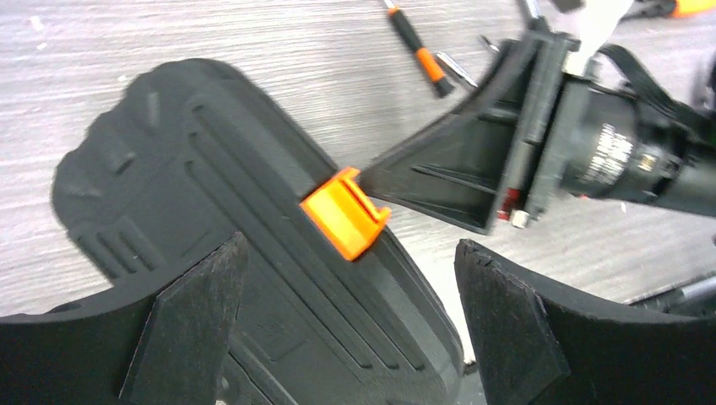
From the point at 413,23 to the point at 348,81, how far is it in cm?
9.5

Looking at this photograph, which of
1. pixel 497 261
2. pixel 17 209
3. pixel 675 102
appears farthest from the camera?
pixel 17 209

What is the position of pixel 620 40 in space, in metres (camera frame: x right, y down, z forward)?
(0.311, -0.194, 0.428)

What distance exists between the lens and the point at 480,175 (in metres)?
0.196

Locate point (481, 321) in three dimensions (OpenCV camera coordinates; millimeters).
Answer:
(40, 38, 117)

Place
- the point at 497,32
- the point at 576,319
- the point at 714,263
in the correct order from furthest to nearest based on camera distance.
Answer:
the point at 714,263 > the point at 497,32 > the point at 576,319

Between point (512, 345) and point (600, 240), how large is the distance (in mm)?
360

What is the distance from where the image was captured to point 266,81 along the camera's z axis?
0.307 metres

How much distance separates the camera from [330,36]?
1.076 feet

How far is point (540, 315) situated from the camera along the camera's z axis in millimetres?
81

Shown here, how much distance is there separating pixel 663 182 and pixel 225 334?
0.722 ft

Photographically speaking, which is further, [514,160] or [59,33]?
[59,33]

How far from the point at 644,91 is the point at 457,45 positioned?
0.693 feet

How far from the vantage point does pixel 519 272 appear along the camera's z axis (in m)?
0.104

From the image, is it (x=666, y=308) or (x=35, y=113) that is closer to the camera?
(x=35, y=113)

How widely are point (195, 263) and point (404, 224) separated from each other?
0.234m

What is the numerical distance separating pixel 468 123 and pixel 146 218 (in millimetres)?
177

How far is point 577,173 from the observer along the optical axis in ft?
0.619

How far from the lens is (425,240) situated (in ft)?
1.073

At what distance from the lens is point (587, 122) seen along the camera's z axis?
18.1 cm

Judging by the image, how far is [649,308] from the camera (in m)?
0.385

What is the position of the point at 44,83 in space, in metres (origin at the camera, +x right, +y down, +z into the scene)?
(-0.228, -0.087, 0.262)

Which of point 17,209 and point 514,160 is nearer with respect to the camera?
point 514,160
